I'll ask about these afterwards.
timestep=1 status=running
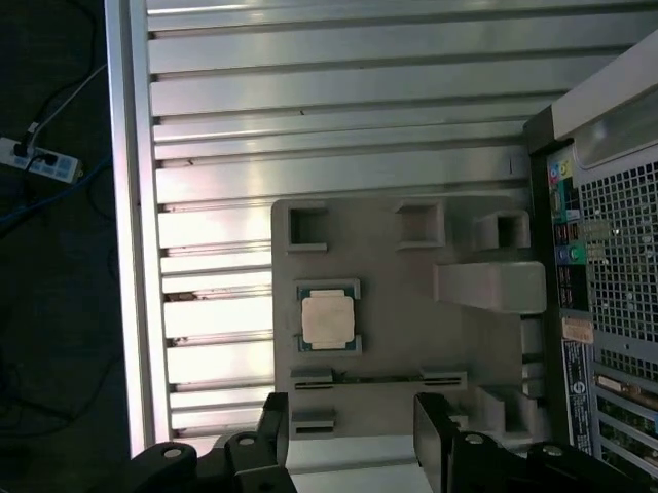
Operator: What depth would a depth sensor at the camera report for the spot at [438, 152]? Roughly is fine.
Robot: 37 centimeters
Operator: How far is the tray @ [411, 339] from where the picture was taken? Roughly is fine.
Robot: 35 centimeters
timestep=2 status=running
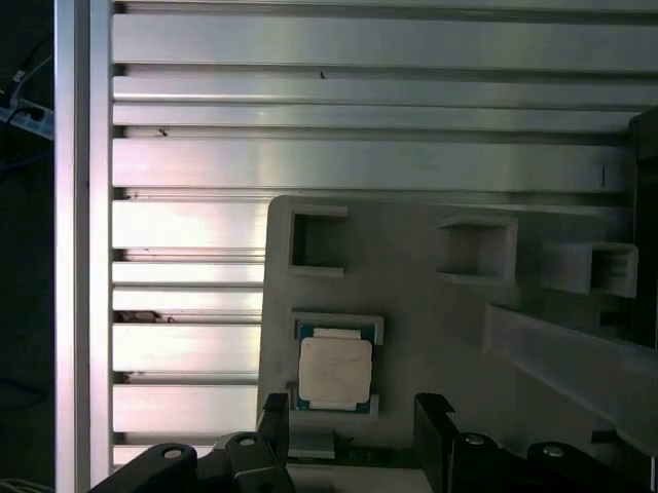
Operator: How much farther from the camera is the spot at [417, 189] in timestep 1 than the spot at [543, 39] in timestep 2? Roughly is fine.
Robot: 10 centimeters
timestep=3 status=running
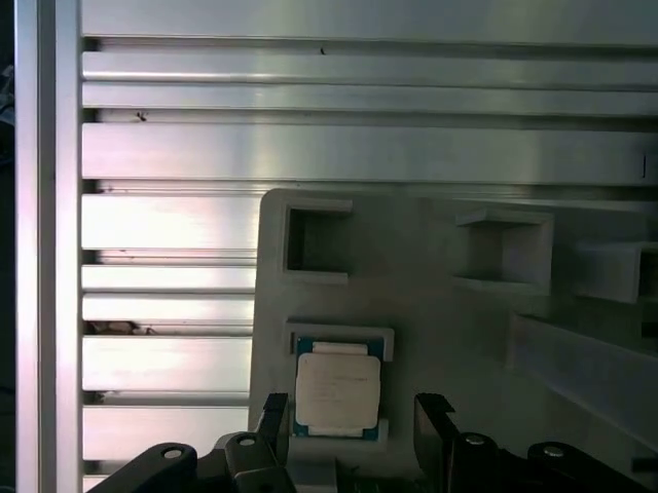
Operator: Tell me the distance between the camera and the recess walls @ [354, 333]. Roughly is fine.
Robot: 21 centimeters
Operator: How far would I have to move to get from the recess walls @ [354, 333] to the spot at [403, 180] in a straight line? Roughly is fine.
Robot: 9 centimeters
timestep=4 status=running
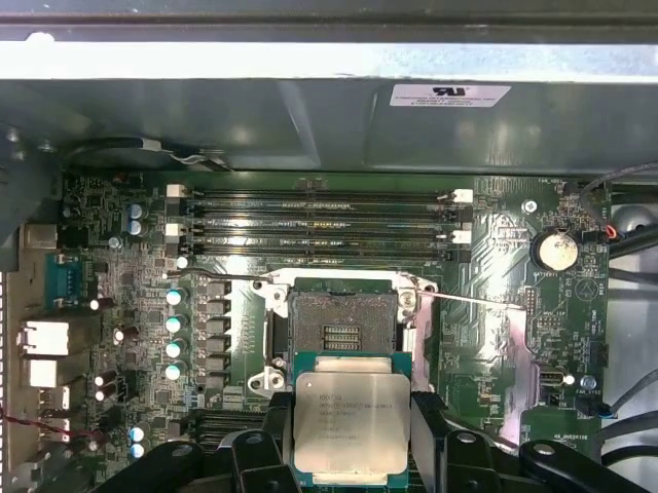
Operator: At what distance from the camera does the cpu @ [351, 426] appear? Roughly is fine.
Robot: 15 centimeters
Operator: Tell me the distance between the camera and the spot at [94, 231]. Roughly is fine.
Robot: 23 centimeters
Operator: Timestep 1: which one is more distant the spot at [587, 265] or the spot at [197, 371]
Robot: the spot at [197, 371]
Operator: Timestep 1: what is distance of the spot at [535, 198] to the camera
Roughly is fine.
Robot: 35 centimeters
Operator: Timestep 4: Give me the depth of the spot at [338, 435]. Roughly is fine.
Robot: 15 centimeters
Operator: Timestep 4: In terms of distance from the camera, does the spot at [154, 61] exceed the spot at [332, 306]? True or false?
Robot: false
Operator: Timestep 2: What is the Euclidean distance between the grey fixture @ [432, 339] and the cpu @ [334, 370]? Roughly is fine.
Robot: 7 centimeters
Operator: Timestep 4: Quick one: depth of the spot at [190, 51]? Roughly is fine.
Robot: 8 centimeters
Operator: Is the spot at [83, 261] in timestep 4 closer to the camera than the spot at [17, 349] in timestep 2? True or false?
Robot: true
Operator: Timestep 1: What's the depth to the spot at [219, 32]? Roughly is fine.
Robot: 37 centimeters
